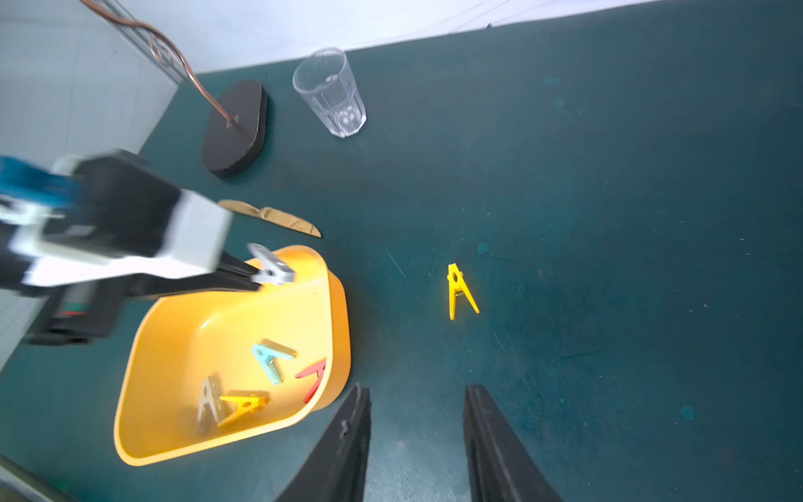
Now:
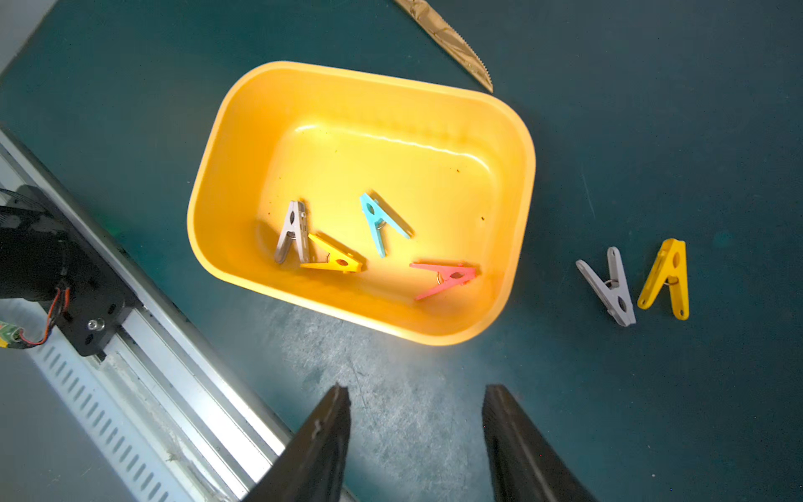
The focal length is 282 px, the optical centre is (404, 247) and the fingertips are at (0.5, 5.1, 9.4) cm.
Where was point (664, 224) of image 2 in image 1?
[446, 258]
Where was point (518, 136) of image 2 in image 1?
[315, 259]
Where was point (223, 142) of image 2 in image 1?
[139, 362]
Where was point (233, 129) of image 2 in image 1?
[149, 349]
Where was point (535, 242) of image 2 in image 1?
[376, 313]
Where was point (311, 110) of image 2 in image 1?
[209, 309]
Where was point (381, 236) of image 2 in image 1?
[274, 368]
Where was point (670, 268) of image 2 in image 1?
[454, 284]
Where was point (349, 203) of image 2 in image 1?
[248, 358]
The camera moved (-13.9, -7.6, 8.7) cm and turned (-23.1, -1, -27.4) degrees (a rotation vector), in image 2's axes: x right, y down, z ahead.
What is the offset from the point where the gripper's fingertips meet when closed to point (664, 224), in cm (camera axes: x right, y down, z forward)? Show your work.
Same point in image 1: (446, 258)
Lens distortion: small
Corrected for the turn = (446, 258) rotated by (23.1, 1, 27.4) degrees = (471, 165)
Shift in x = 471 - 664 = -193 px
Pixels from centre = 471 - 404 = 67 px
Depth = (focal length * move right - pixels from centre * move ahead) / shift = (282 * (-13.9) - 67 * 8.7) / (-193) = (-3919.8 - 582.9) / (-193) = -4502.7 / (-193) = 23.3 cm
Right of the camera = (x - centre x) * depth / focal length = (664 - 404) * 23.3 / 282 = 21.5 cm
Down from the camera = (y - centre y) * depth / focal length = (224 - 247) * 23.3 / 282 = -1.9 cm
From the fingertips = (right, down, depth) - fingertips = (21.5, -1.9, 23.3) - (0.5, 5.1, 9.4) = (21.0, -7.0, 13.9) cm
Would the fingertips close on that exact spot? no
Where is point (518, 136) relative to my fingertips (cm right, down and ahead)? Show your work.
Same point in image 1: (315, 259)
Lens distortion: small
Corrected for the turn = (315, 259) rotated by (23.1, 1, 27.4) degrees = (345, 98)
Shift in x = 345 - 518 = -173 px
Pixels from centre = 345 - 404 = -59 px
Depth = (focal length * move right - pixels from centre * move ahead) / shift = (282 * (-13.9) - (-59) * 8.7) / (-173) = (-3919.8 - (-513.3)) / (-173) = -3406.5 / (-173) = 19.7 cm
Right of the camera ~ 8.0 cm
Down from the camera ~ -7.2 cm
From the fingertips = (right, down, depth) - fingertips = (8.0, -7.2, 19.7) - (0.5, 5.1, 9.4) = (7.5, -12.3, 10.3) cm
Would the fingertips close on that exact spot? no
